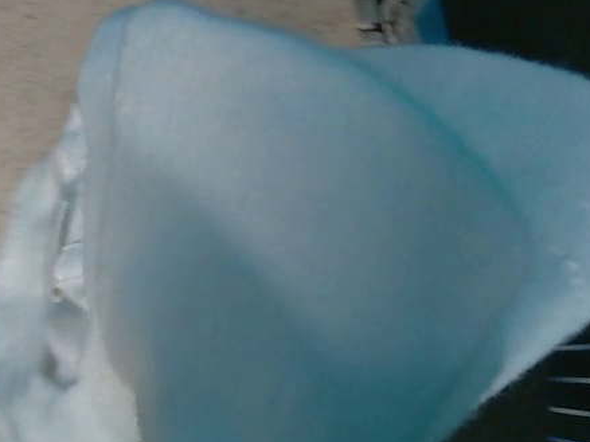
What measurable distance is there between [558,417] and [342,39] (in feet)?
0.909

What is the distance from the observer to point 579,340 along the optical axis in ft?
0.979

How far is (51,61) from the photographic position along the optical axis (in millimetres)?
336

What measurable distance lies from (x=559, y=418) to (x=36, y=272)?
0.303 meters

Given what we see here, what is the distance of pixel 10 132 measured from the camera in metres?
0.320

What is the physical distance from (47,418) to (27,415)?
0.041 feet

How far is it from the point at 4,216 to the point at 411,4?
0.322m

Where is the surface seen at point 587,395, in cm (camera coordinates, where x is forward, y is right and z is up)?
(29.4, 15.9, -9.6)

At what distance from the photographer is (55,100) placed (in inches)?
13.00

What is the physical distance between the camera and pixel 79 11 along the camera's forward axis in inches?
13.73

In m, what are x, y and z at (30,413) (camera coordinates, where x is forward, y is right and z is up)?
(0.222, -0.120, -0.087)

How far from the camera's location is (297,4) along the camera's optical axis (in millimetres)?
378

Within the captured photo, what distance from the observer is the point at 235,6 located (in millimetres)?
369

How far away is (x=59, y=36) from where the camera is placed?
1.121 ft

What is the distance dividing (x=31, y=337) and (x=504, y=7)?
1.066 feet

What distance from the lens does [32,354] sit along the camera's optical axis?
0.226m

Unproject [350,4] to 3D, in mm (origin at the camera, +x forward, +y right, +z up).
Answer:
(385, 38, 151)
